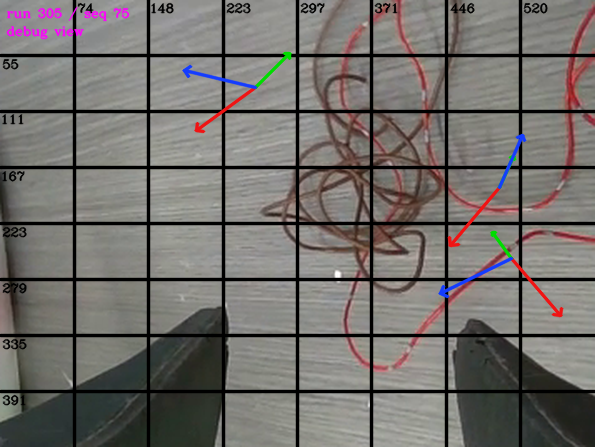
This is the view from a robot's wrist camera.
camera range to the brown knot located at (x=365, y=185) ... 10.5 inches.
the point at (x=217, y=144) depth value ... 12.5 inches.
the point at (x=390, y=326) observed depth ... 10.9 inches.
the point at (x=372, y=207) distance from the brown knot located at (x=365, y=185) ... 0.4 inches.
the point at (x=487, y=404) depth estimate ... 4.4 inches.
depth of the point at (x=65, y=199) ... 16.5 inches.
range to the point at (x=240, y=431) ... 14.3 inches.
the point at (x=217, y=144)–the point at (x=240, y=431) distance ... 6.3 inches.
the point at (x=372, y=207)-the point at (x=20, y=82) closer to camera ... The point at (x=372, y=207).
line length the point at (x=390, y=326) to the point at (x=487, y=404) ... 6.5 inches.
